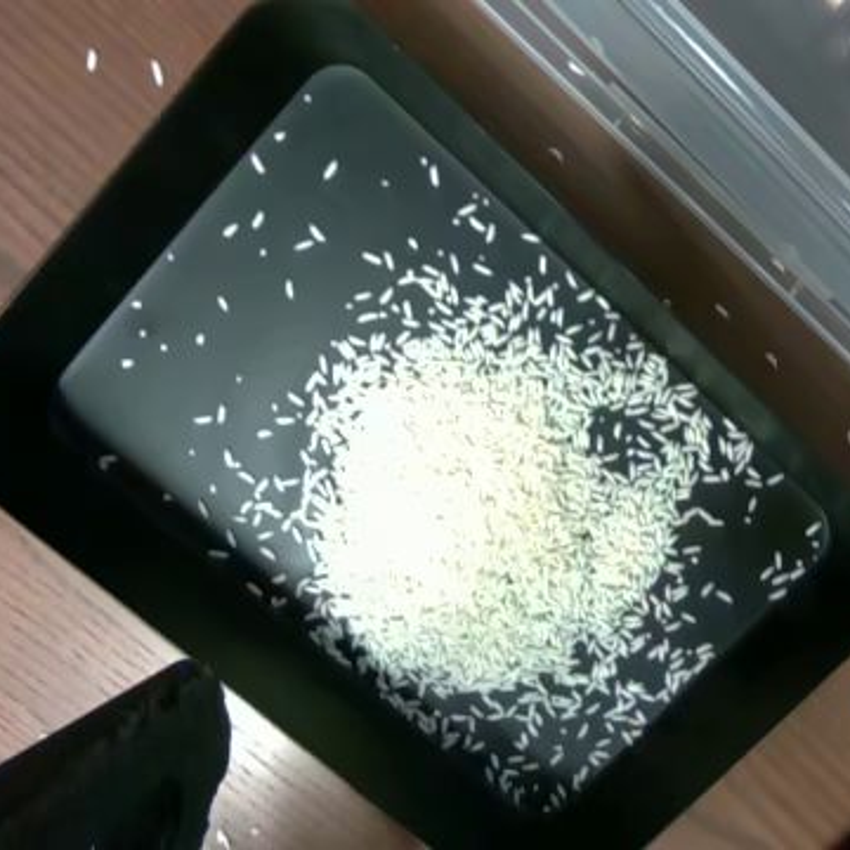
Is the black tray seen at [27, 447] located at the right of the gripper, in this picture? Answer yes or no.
No.

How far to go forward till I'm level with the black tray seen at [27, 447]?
0.160 m.

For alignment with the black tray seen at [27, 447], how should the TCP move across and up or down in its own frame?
Left 0.177 m, down 0.050 m.

